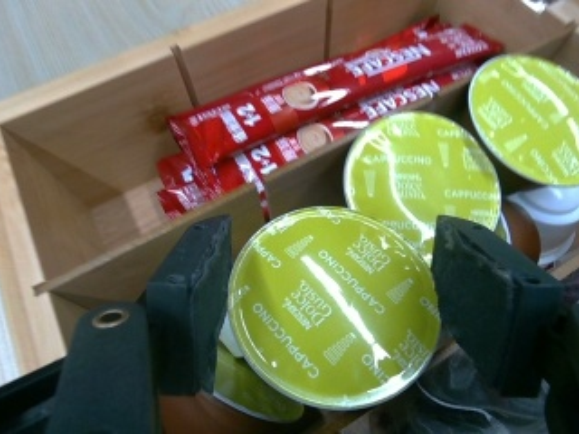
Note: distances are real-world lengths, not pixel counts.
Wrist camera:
Prompt: The spot at pixel column 75, row 118 from the spot at pixel column 208, row 210, distance? Roughly is fine. Reply in plain English.
Response: The distance is about 0.08 m.

Prompt: In this picture, how far from the camera is the spot at pixel column 446, row 138? Roughly is fine. Reply in plain English.
Response: 0.13 m from the camera.

Prompt: Which sits in front relative to the camera, the spot at pixel column 493, row 411 or the spot at pixel column 389, row 93? Reply in plain English.
Response: The spot at pixel column 493, row 411 is closest.

Prompt: Give me the depth of the spot at pixel column 75, row 118. Roughly is fine. Reply in plain English.
Response: 0.15 m, roughly.

Prompt: The spot at pixel column 545, row 357 to the spot at pixel column 389, row 93, how far? Roughly is fine. Reply in plain English.
Response: approx 0.13 m

Prompt: camera to the spot at pixel column 380, row 181 distance pls
Roughly is fine. Reply in plain English.
Response: Estimated at 0.12 m.

